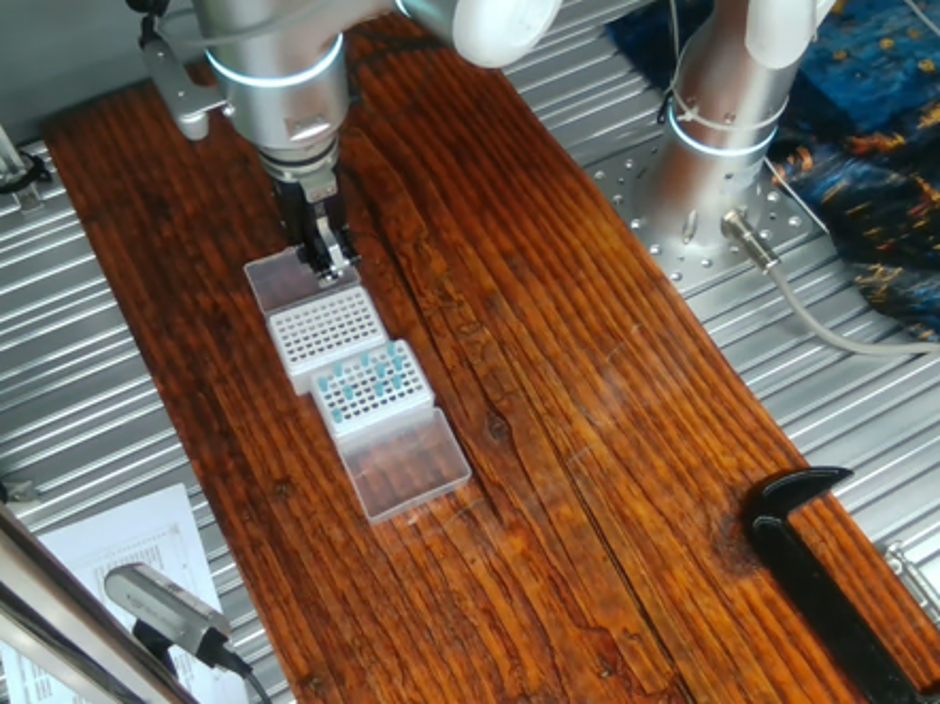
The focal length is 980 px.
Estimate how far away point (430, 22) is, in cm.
67.5
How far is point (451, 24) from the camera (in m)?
0.66
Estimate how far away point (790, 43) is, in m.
0.98
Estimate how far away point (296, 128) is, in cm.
75.2
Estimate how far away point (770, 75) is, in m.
1.01
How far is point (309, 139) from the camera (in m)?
0.77
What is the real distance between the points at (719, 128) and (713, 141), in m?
0.02
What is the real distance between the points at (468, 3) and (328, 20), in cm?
11.4
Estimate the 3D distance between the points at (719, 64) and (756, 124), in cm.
9.3
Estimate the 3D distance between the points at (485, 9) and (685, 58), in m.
0.48
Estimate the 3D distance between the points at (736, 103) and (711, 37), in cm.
7.7
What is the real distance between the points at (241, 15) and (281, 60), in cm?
4.6
